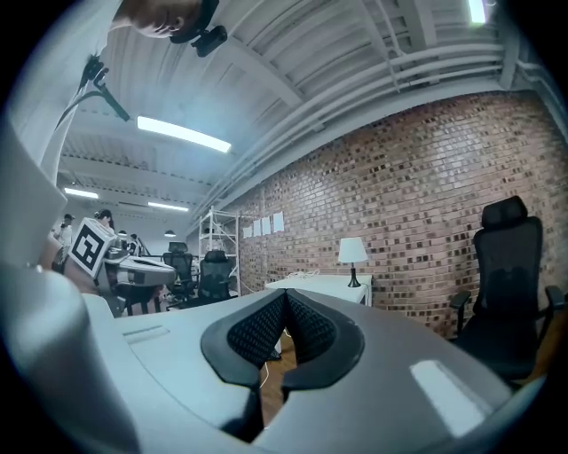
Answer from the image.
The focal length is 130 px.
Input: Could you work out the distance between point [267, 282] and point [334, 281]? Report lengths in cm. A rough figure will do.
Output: 128 cm.
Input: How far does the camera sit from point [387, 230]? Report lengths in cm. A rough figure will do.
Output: 105 cm.
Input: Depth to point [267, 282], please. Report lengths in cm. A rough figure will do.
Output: 206 cm.
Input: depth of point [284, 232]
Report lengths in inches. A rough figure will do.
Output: 75 in.
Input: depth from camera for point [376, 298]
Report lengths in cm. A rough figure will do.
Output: 102 cm.
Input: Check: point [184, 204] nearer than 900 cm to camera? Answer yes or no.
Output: Yes.
